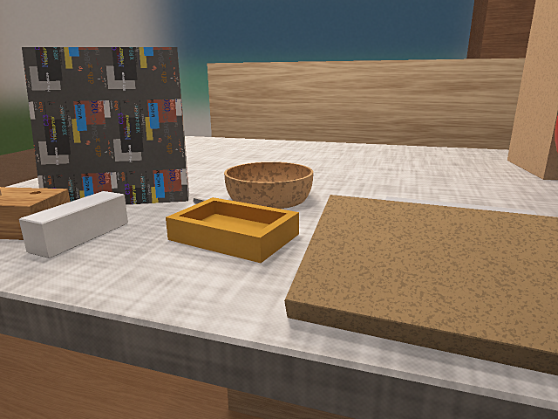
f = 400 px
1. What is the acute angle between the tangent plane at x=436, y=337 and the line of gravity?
18°.
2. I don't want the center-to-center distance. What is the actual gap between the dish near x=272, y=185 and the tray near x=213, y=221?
3 cm.
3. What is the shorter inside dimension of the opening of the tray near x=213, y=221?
4 cm.
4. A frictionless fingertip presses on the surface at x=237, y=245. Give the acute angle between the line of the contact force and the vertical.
90°.
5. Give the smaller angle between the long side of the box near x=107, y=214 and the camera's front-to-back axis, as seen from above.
25°.
